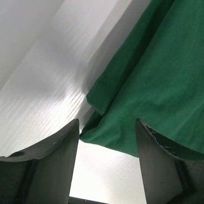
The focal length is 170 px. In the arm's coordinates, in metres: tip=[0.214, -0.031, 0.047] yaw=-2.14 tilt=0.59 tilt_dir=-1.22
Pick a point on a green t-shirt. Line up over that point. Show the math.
Green t-shirt: at (175, 76)
Spot straight below the gripper: (94, 105)
Gap right in the picture ≈ 0.104 m
Gap up in the picture ≈ 0.021 m
Picture right, in the arm's axes = (cos(yaw), sin(yaw)) = (cos(-2.14), sin(-2.14)) = (-0.539, -0.842)
Picture up, in the arm's axes = (-sin(yaw), cos(yaw)) = (0.842, -0.539)
Move = gap right × picture right + gap up × picture up = 0.104 × (-0.539, -0.842) + 0.021 × (0.842, -0.539) = (-0.038, -0.099) m
Target = tip + move = (0.214, -0.031) + (-0.038, -0.099) = (0.176, -0.130) m
Distance to move = √((-0.038)² + (-0.099)²) = 0.106 m
Lined up to begin with (within 0.02 m)? 0.106 ≥ 0.02, so no
